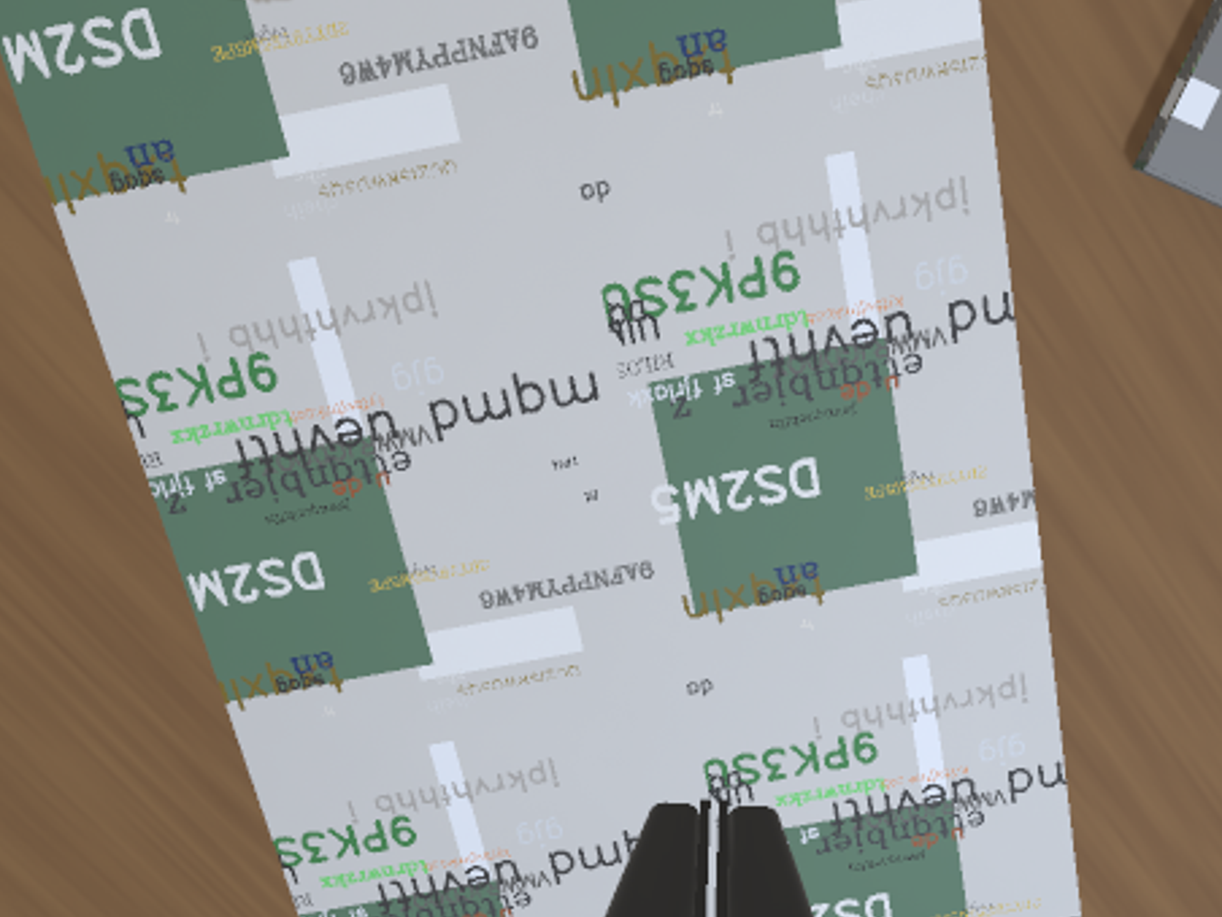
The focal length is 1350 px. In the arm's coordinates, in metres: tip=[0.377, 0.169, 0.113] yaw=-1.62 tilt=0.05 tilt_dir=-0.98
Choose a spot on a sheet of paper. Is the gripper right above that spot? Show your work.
Sheet of paper: pixel (574, 439)
Going straight down, the gripper lands at: (697, 413)
Error right in the picture ≈ -0.029 m
Error up in the picture ≈ -0.006 m
Picture right, in the arm's axes = (cos(yaw), sin(yaw)) = (cos(-1.62), sin(-1.62)) = (-0.049, -0.999)
Picture up, in the arm's axes = (-sin(yaw), cos(yaw)) = (0.999, -0.049)
Move = error right * picture right + error up * picture up = -0.029 * (-0.049, -0.999) + (-0.006) * (0.999, -0.049) = (-0.005, 0.029) m
Goal = tip + move = (0.377, 0.169) + (-0.005, 0.029) = (0.372, 0.198) m
Distance to move = sqrt((-0.005)^2 + 0.029^2) = 0.029 m
Lined up (within 0.02 m)? 0.029 >= 0.02, so no
